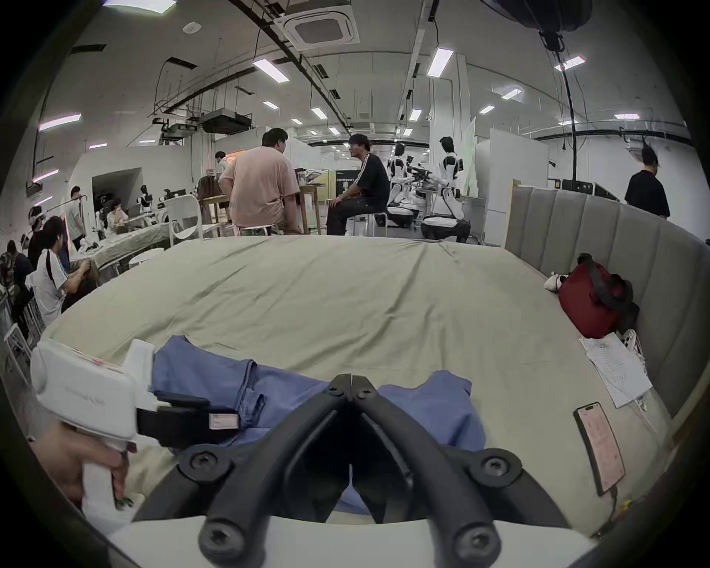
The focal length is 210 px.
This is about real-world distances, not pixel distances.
**How far is pixel (181, 277) located from pixel (325, 299)?**
54.9 centimeters

**Tell me the distance from the viewpoint to pixel (456, 252).**
82.2 centimeters

**Pixel (201, 275) or pixel (341, 110), farther from camera?**
Pixel (341, 110)

**Need the closer of pixel (246, 357) and pixel (181, 277) to the camera.**
Pixel (246, 357)

**need distance pixel (201, 275) to pixel (456, 252)**
97.9 centimeters

**What distance separates pixel (325, 299) from the camera?**
46.8 centimeters

